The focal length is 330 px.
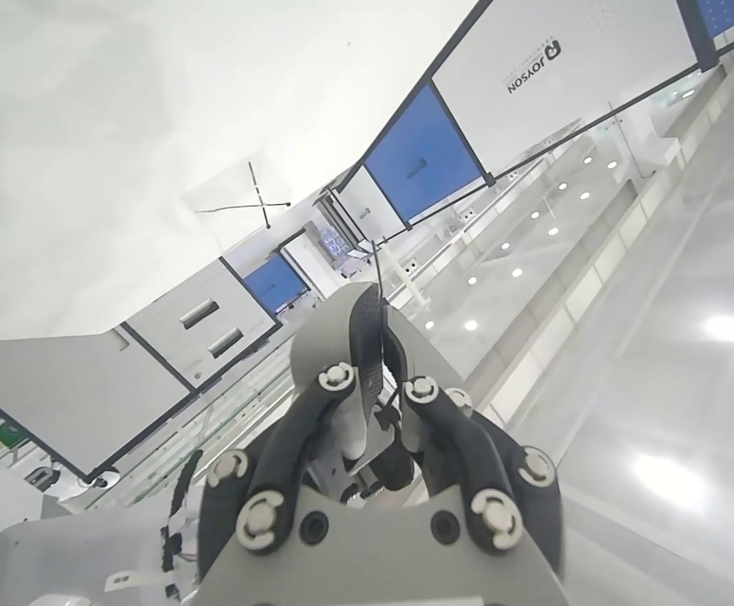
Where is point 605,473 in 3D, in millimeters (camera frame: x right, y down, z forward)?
(2508, 1787, 3110)

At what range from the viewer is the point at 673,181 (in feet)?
14.687

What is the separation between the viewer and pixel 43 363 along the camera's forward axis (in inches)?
35.31

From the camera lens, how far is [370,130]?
534 mm

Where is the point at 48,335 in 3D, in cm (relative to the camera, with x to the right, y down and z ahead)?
(-36.4, 3.7, 36.4)

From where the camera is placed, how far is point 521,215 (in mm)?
5487

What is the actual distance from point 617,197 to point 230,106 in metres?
6.266

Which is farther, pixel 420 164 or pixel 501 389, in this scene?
pixel 501 389

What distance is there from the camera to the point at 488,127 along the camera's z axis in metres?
2.176

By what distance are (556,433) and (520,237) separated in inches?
129.15

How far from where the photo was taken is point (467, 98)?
7.097 feet

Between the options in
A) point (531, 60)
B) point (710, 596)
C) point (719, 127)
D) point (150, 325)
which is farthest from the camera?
point (719, 127)

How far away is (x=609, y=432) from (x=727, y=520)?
1.103 metres

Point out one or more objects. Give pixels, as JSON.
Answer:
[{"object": "zip tie", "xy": [379, 275]}]

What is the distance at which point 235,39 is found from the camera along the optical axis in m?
0.176

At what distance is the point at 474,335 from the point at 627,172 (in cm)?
351.6

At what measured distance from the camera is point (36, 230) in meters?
0.202

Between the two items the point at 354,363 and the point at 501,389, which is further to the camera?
the point at 501,389
